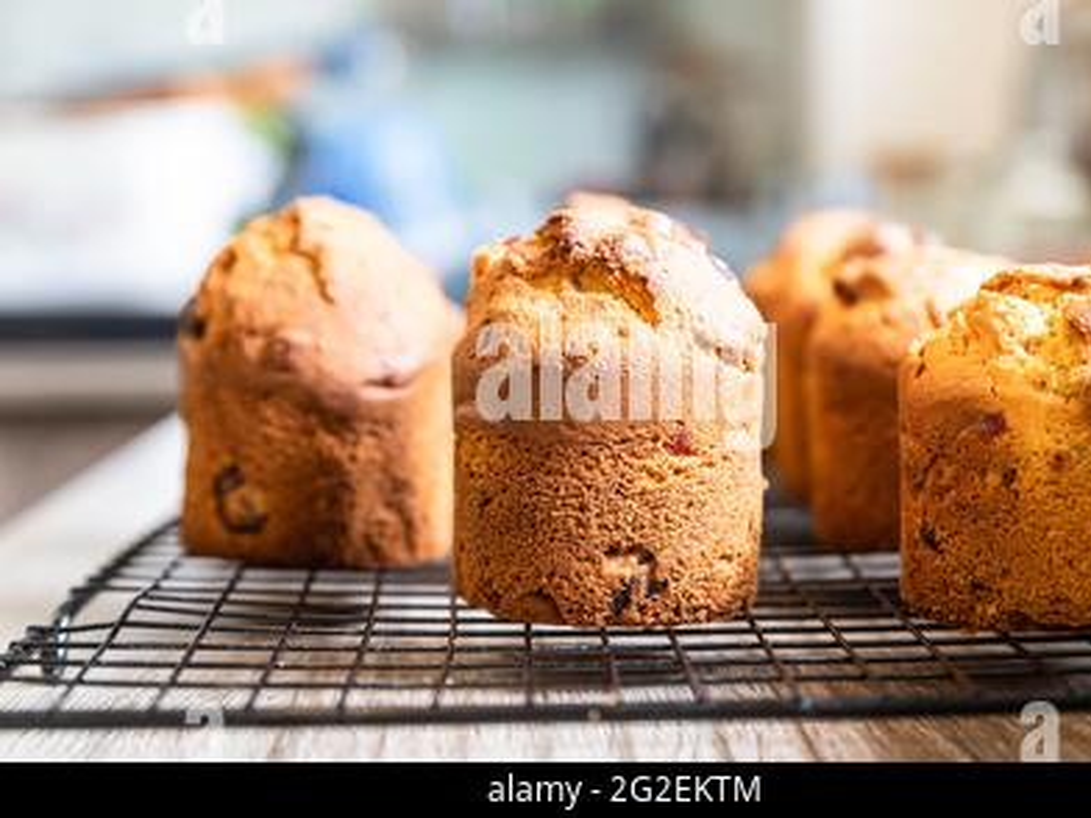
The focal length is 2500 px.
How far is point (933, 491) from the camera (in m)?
0.514
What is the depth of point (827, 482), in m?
0.599
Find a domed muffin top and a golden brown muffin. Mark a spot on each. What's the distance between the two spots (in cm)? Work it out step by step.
Domed muffin top: at (1078, 332), depth ≈ 49.5 cm
Golden brown muffin: at (616, 427), depth ≈ 50.8 cm
Offset across the image ≈ 9.4 cm
Depth offset = 50.8 − 49.5 = 1.3 cm
Distance = √(offset across the image² + depth offset²) = √(9.4² + 1.3²) = 9.5 cm
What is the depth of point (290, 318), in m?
0.577
